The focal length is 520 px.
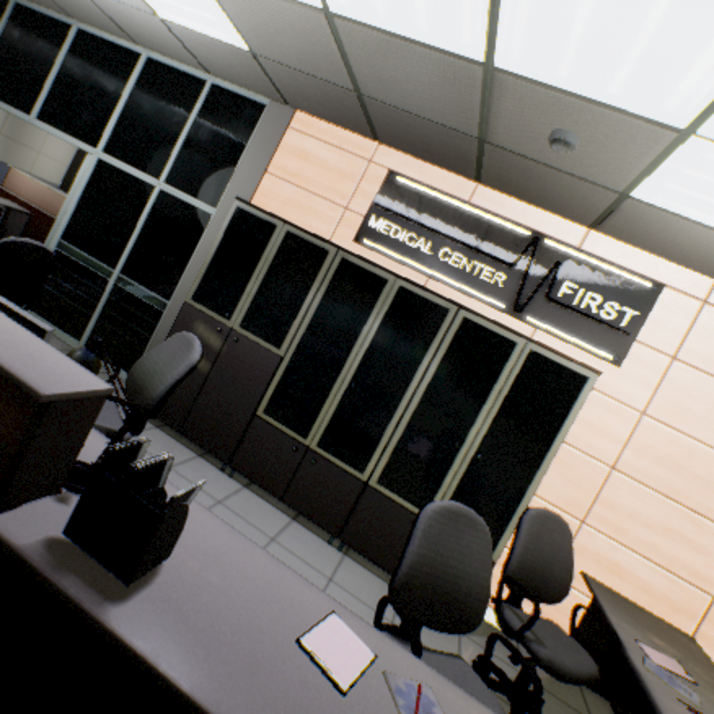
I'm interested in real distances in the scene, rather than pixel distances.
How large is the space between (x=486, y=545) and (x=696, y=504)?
8.48 ft

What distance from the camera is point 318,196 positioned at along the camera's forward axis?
4.95 meters

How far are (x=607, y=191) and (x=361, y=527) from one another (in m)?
3.06

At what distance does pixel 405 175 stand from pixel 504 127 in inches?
61.5

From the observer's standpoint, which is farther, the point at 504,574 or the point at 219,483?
the point at 219,483

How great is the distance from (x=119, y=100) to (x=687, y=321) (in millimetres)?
5949

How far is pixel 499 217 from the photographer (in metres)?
4.60

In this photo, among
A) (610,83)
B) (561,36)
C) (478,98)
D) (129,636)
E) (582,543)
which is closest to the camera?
(129,636)

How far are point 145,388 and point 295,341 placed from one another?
5.24 ft

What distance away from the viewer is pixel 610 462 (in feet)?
14.8

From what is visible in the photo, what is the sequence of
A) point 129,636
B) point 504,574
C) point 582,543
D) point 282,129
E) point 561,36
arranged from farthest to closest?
point 282,129 → point 582,543 → point 504,574 → point 561,36 → point 129,636

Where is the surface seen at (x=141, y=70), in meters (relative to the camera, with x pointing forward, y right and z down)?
(5.33, -2.42, -3.19)

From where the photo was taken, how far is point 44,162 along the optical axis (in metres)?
10.4

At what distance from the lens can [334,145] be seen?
4.92 m

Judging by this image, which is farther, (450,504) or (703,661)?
(703,661)

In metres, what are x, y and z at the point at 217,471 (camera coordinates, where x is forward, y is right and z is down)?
(4.55, -1.23, 0.98)

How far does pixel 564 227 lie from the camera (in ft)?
14.9

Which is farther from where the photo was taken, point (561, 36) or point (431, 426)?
point (431, 426)

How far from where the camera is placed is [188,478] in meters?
4.16

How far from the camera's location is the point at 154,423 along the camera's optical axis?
15.7 feet

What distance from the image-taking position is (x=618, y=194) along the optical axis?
3.60m

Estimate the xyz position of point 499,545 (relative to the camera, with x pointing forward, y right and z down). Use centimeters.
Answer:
(415, 103, 137)

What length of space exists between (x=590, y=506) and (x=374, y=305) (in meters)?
2.38
